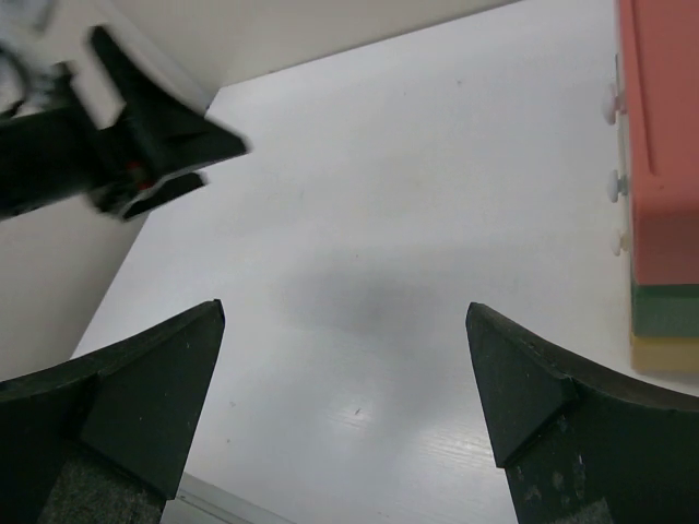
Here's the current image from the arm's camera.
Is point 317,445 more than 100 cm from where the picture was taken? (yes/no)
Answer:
no
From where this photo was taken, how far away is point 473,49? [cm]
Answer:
59.9 cm
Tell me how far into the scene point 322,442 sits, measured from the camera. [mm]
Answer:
413 mm
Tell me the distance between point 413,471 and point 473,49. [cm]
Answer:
54.3 cm
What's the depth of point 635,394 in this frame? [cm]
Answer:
7.2 cm
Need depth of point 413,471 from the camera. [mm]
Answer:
361 mm
